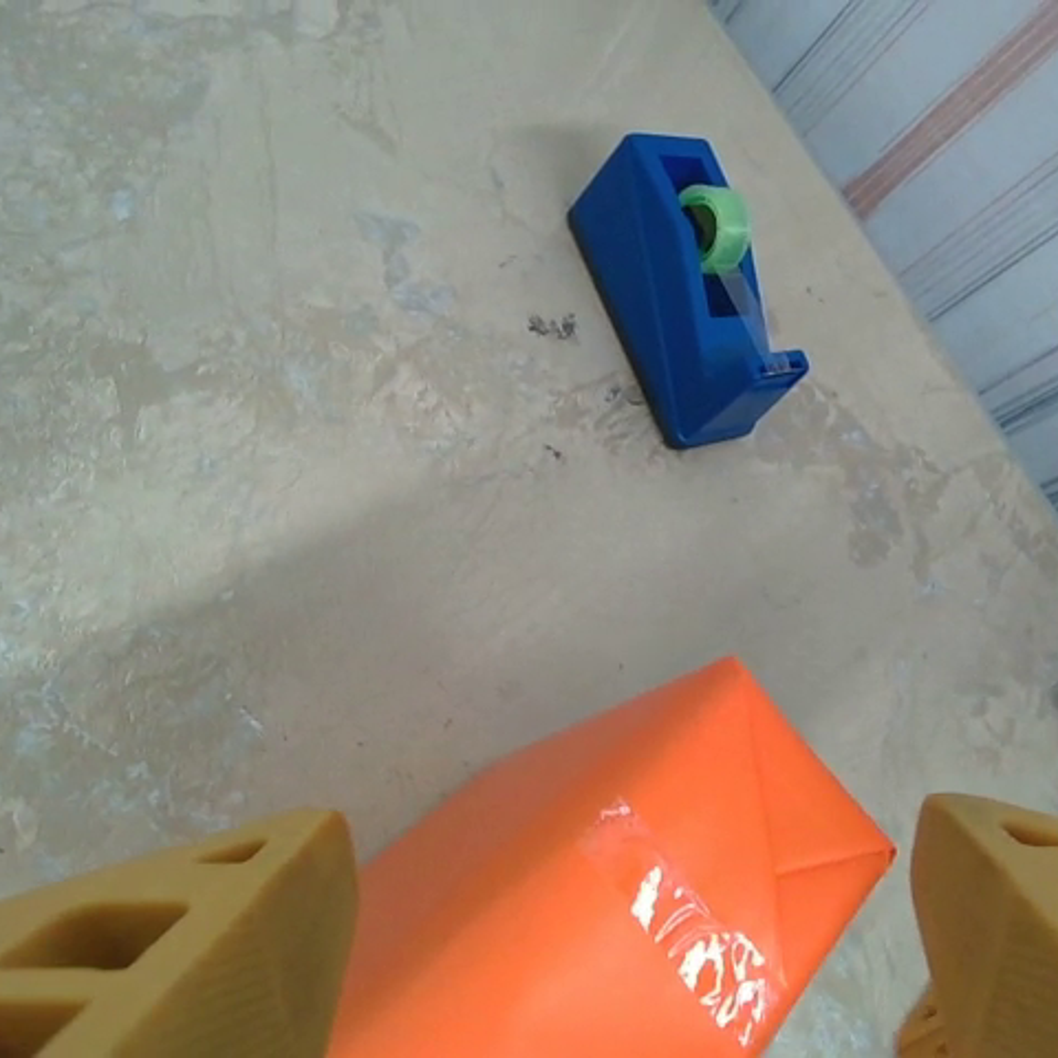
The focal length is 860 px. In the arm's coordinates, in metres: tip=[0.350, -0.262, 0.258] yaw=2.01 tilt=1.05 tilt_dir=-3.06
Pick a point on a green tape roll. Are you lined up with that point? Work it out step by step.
Green tape roll: pixel (713, 223)
Going straight down, the gripper lands at: (239, 929)
Gap right in the image ≈ 0.144 m
Gap up in the image ≈ 0.321 m
Image right, in the arm's axes = (cos(yaw), sin(yaw)) = (cos(2.01), sin(2.01)) = (-0.425, 0.905)
Image up, in the arm's axes = (-sin(yaw), cos(yaw)) = (-0.905, -0.425)
Move = gap right × image right + gap up × image up = 0.144 × (-0.425, 0.905) + 0.321 × (-0.905, -0.425) = (-0.352, -0.006) m
Target = tip + move = (0.350, -0.262) + (-0.352, -0.006) = (-0.002, -0.268) m
Distance to move = √((-0.352)² + (-0.006)²) = 0.352 m
Lined up (within 0.02 m)? 0.352 ≥ 0.02, so no
